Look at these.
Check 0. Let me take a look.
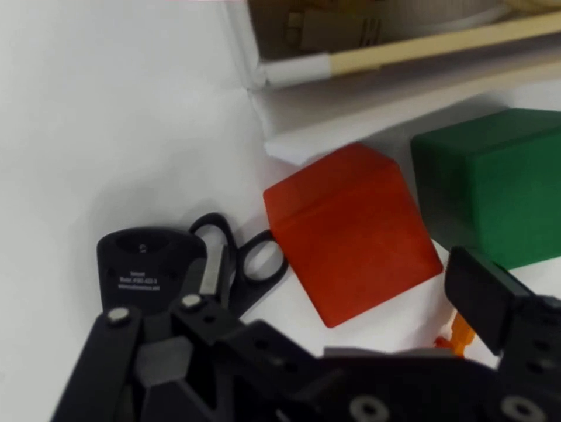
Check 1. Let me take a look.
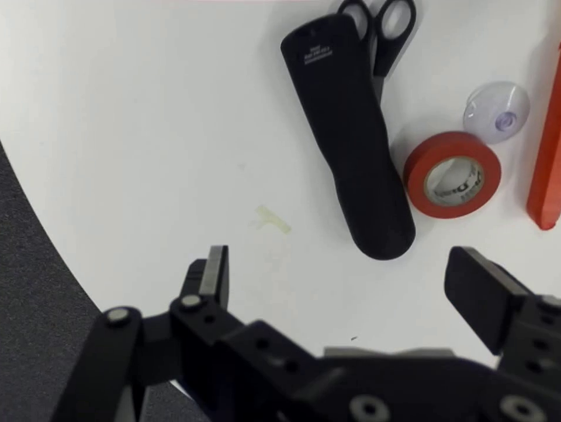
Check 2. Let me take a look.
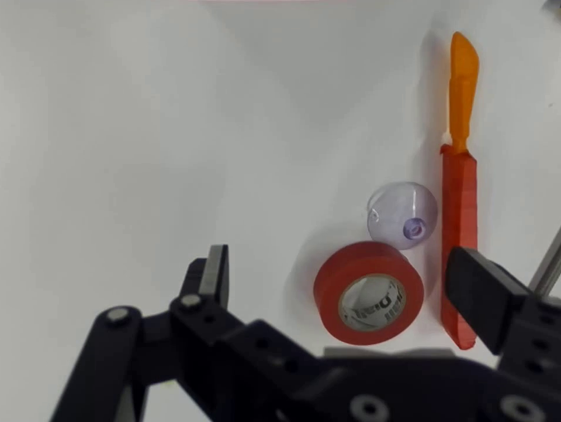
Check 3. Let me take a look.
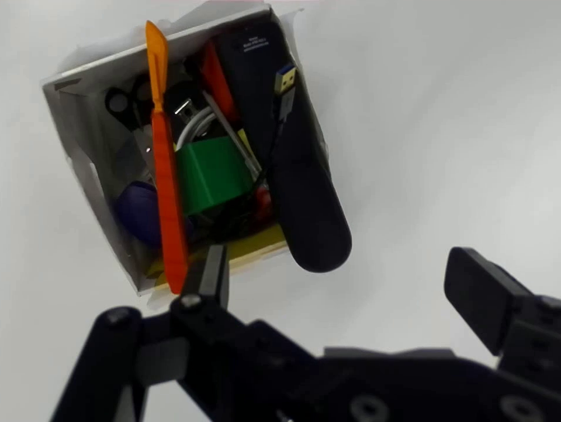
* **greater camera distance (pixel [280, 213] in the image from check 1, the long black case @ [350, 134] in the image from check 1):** Pixel [280, 213] in the image from check 1
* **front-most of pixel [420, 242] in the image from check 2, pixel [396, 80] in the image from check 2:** Pixel [396, 80] in the image from check 2
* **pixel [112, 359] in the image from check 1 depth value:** 8.8 cm
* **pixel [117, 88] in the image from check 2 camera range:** 20.2 cm
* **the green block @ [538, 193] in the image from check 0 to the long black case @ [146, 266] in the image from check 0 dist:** 15.2 cm
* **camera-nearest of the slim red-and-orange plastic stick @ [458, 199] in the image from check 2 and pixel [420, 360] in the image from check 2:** Pixel [420, 360] in the image from check 2
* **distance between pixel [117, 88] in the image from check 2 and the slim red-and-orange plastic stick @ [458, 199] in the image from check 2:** 19.7 cm
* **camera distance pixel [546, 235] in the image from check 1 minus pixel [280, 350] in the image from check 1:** 26.1 cm
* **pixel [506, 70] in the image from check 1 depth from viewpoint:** 28.5 cm
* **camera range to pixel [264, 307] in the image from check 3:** 44.2 cm
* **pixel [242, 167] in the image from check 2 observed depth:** 22.7 cm
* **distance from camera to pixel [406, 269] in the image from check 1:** 37.1 cm
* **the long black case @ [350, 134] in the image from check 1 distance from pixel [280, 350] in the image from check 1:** 21.7 cm
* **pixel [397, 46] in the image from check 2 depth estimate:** 21.7 cm
